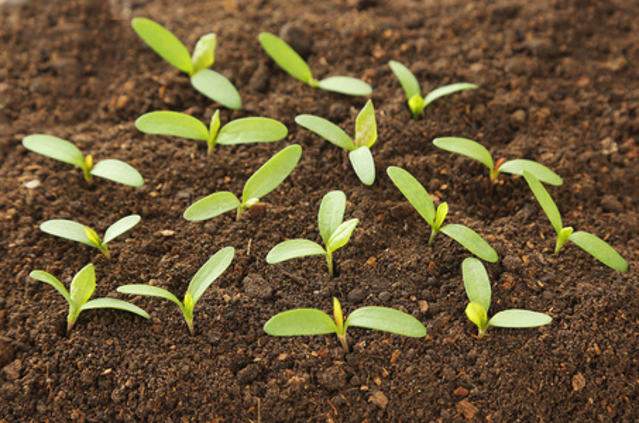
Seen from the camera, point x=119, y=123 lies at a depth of 321 millimetres.
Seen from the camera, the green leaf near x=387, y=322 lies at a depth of 244 millimetres.
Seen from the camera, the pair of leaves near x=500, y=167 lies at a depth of 288 millimetres.
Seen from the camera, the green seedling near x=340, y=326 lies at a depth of 247 millimetres.
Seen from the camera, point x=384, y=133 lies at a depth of 303 millimetres.
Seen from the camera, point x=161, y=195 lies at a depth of 291 millimetres.
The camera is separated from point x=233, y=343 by 255 millimetres.
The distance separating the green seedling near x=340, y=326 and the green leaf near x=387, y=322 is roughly 13 millimetres.
